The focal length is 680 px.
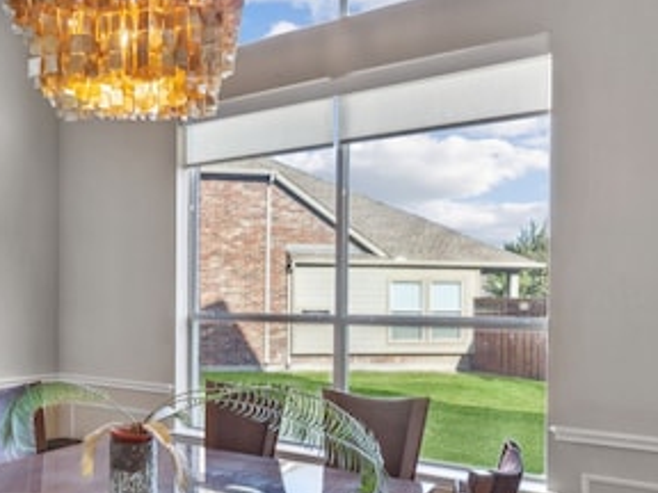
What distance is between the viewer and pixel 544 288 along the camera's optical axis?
3.39m

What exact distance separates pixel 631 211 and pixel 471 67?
933 mm

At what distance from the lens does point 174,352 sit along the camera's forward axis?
4.08 m

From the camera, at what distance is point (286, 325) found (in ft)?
13.0

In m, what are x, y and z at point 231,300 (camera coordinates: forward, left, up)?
(4.13, 0.61, -0.33)

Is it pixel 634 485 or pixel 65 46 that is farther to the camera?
pixel 634 485

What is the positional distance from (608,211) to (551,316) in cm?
49

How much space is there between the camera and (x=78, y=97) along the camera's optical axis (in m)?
2.22

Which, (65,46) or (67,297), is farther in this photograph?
(67,297)

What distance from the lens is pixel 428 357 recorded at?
143 inches

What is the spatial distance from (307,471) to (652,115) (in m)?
1.99

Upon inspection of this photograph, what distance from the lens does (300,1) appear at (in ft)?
13.0

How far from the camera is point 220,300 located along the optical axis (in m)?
4.16

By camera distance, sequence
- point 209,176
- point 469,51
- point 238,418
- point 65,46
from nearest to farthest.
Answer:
point 65,46 < point 238,418 < point 469,51 < point 209,176

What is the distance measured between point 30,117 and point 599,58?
3.22m

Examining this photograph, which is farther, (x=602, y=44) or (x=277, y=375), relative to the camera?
(x=277, y=375)

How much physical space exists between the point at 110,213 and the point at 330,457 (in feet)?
7.90

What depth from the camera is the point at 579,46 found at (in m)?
3.28

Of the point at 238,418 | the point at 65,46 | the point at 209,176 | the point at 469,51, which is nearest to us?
the point at 65,46

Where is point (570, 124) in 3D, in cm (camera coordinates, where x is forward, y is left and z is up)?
(328, -97, 50)

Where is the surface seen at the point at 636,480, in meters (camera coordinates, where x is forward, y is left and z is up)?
(3.03, -1.19, -0.96)

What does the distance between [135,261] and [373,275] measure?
1.52 metres

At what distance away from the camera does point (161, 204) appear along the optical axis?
4.15 metres
